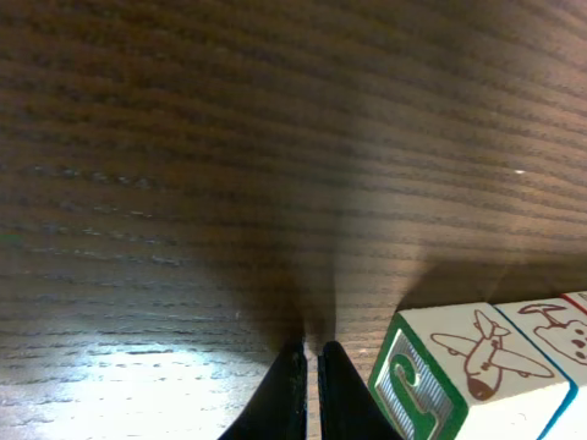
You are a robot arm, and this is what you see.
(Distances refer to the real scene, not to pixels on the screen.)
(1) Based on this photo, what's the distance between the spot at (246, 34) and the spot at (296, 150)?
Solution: Around 2.0 cm.
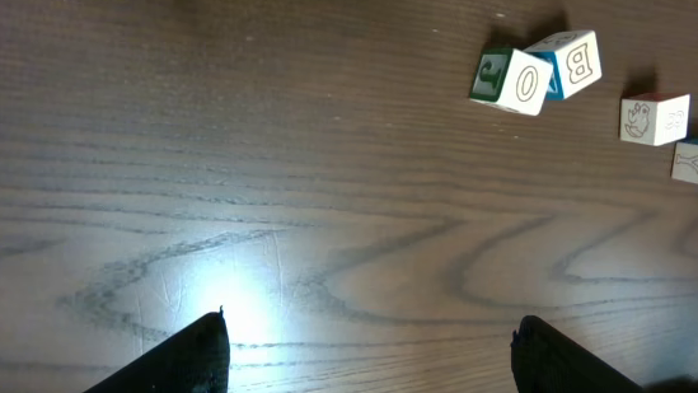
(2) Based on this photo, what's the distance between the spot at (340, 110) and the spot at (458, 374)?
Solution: Around 21.6 cm.
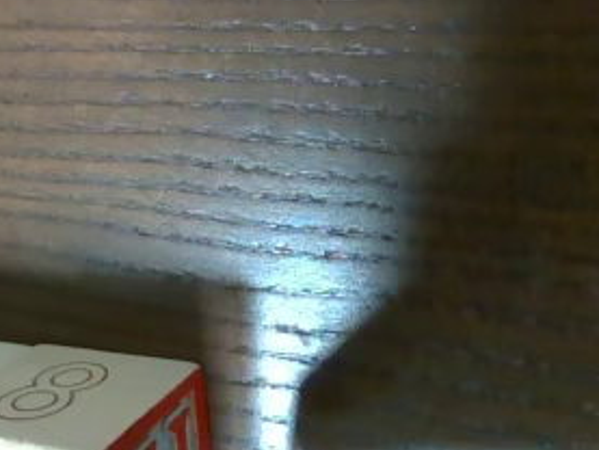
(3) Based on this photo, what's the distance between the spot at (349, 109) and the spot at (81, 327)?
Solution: Around 5.6 cm.
